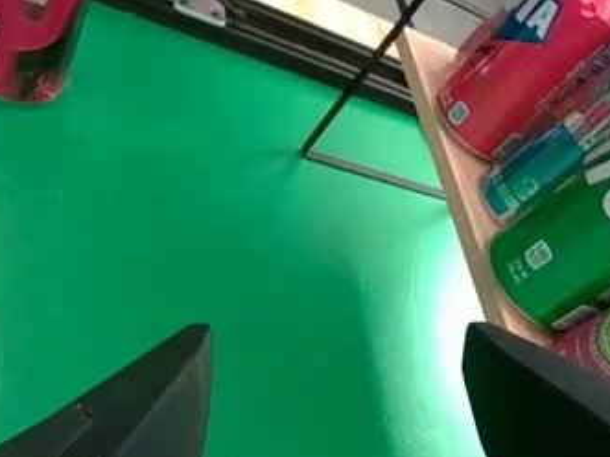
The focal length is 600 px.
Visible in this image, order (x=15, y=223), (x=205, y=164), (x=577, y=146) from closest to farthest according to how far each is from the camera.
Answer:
(x=577, y=146)
(x=15, y=223)
(x=205, y=164)

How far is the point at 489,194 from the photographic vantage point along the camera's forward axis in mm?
353

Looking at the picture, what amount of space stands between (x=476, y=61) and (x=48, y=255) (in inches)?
11.25

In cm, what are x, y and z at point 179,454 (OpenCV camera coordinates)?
(-1.8, 3.2, 8.3)

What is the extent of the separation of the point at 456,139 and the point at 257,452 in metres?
0.229

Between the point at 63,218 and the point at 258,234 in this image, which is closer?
the point at 63,218

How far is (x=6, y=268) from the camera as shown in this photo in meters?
0.338

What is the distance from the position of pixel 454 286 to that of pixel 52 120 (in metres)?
0.359

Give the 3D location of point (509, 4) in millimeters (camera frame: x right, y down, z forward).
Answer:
(121, -132, 360)

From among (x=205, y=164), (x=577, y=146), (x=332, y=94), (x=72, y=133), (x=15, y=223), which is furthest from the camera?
(x=332, y=94)

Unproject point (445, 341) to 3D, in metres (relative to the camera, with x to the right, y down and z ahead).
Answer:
(0.115, 0.094, 0.493)

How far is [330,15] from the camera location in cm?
71.7

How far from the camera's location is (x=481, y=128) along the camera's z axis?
368 millimetres

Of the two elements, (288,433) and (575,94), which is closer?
(575,94)

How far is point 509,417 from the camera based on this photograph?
88 mm

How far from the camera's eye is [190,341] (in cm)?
9.4

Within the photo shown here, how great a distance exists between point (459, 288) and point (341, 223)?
0.128 meters

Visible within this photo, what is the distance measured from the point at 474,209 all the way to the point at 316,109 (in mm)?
280

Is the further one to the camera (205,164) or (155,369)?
(205,164)

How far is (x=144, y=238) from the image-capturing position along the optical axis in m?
0.400

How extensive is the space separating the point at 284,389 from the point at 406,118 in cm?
38.7

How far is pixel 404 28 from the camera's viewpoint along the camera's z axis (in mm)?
442

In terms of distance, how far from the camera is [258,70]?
579 millimetres
